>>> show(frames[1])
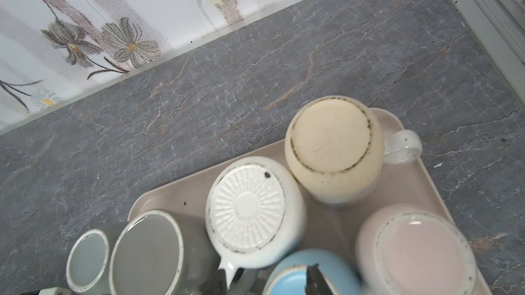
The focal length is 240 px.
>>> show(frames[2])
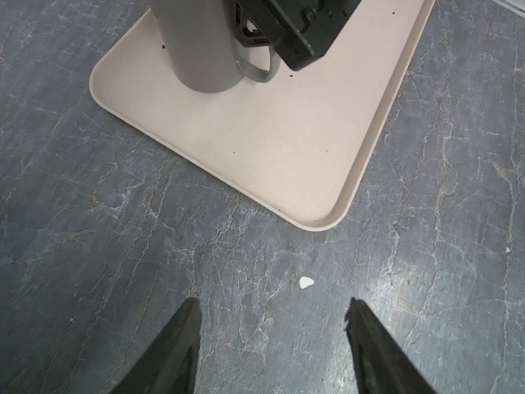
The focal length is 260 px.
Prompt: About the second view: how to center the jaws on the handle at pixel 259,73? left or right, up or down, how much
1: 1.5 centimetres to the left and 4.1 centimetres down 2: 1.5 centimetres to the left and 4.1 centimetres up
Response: 2

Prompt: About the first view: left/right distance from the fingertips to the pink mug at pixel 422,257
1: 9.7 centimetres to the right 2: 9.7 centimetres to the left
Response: 1

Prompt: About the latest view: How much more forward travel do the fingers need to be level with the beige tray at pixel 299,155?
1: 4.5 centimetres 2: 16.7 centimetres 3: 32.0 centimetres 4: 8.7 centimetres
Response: 2

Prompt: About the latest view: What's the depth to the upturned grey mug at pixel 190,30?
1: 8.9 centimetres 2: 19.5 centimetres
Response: 2

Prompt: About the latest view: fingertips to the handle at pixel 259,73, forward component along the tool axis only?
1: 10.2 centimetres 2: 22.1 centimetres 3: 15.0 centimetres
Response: 2

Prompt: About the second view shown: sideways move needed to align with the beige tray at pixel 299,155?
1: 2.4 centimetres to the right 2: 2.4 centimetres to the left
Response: 1

